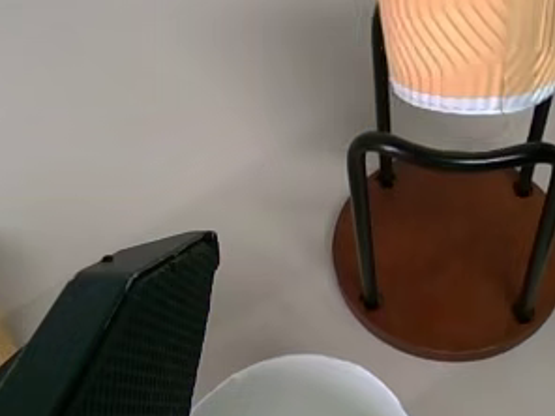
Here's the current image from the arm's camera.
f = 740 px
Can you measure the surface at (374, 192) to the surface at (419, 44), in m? 0.13m.
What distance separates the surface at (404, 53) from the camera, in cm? 23cm.
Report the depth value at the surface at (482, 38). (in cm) 21cm.
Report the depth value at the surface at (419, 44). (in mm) 225mm.
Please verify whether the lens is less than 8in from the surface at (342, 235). No.
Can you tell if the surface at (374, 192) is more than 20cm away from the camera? Yes.
